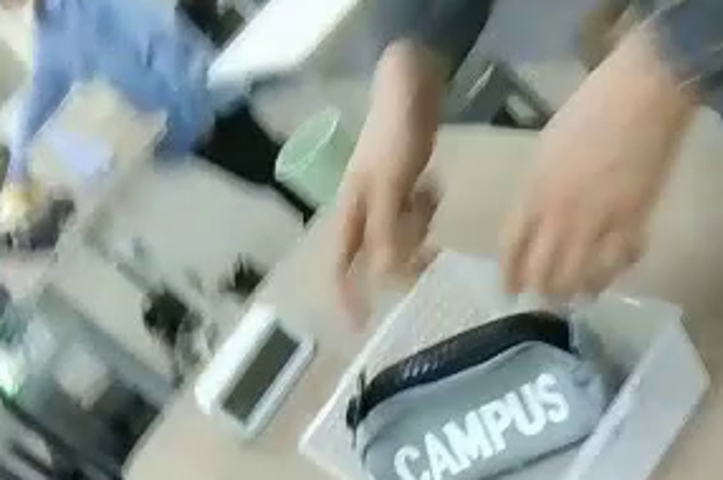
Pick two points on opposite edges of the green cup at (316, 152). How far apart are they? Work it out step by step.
Actual size ~ 10.0 cm
Edges: (296, 194), (338, 110)
Apparent size = sqrt((338 - 296)**2 + (194 - 110)**2) = 94 px
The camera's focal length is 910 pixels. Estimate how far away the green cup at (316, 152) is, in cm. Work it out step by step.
Distance = focal length * actual size / apparent size = 910 * 10.0 / 94 = 96.8 cm
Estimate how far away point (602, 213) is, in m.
0.51
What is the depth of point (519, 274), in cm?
54.9
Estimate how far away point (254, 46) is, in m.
2.14
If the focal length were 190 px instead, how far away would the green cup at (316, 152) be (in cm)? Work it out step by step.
Distance = focal length * actual size / apparent size = 190 * 10.0 / 94 = 20.2 cm
